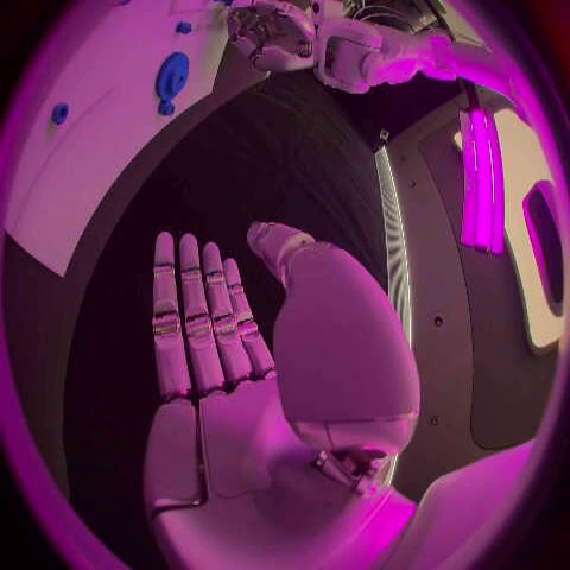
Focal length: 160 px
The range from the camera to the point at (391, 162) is 175 centimeters.
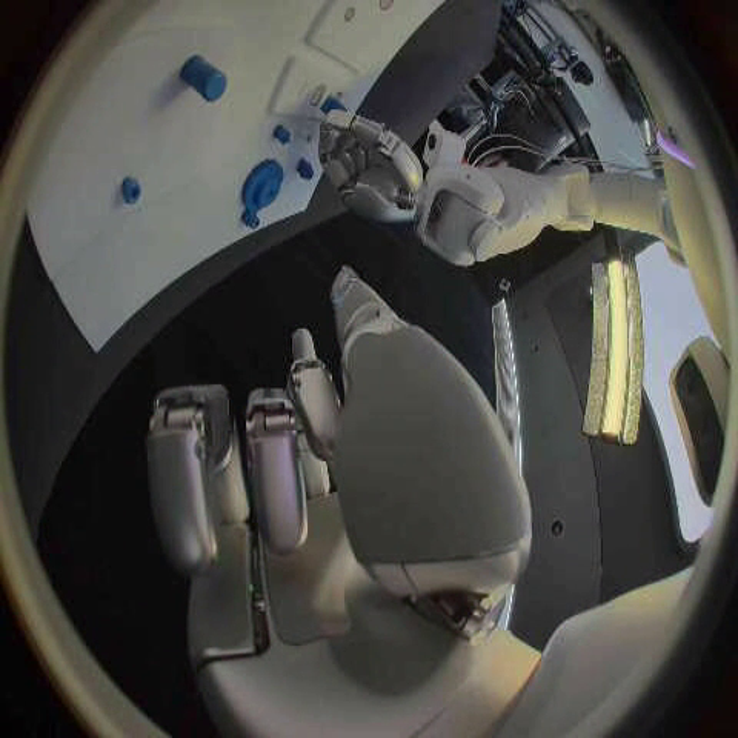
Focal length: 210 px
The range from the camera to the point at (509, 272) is 219 centimeters.
